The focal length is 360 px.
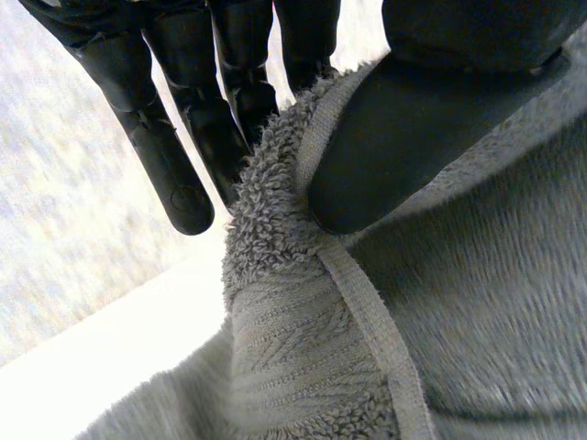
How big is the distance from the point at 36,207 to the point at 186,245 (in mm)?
205

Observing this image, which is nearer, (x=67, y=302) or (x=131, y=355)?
(x=131, y=355)

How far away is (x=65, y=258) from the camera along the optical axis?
50.0cm

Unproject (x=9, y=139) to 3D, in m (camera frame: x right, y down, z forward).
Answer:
(-0.363, -0.106, 0.455)

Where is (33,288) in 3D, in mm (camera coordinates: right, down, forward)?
(-357, 90, 488)

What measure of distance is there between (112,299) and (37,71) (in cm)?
32.3

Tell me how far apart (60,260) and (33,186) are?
106mm

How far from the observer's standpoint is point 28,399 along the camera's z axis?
370mm

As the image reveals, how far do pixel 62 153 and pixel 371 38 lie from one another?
0.542 metres

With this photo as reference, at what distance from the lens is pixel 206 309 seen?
1.265 ft

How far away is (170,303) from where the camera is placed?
440mm

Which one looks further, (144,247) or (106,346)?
(144,247)

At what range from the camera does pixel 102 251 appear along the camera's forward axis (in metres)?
0.518

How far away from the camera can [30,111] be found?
1.509ft

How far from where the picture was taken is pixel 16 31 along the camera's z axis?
443mm

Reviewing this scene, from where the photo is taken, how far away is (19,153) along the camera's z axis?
1.514 feet

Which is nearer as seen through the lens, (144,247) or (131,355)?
(131,355)
